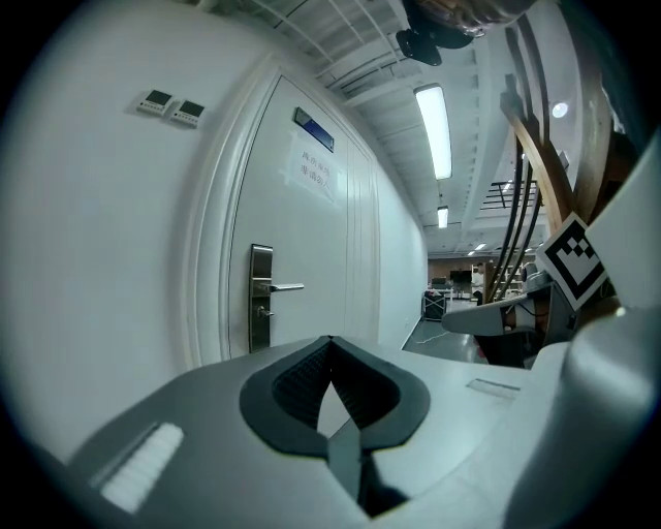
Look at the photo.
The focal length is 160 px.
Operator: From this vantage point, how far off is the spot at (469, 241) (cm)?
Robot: I'd say 324.6 centimeters.
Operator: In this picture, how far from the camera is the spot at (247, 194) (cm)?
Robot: I'd say 41.0 centimeters.
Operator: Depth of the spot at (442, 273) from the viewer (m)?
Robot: The spot at (442, 273) sits about 3.790 meters away.
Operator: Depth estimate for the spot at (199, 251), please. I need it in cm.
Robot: Estimated at 30.6 centimeters.
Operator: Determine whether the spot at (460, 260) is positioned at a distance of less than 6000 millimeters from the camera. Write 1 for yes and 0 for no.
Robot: 1
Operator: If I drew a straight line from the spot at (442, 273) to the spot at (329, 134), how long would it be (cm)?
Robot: My estimate is 448.6 centimeters.
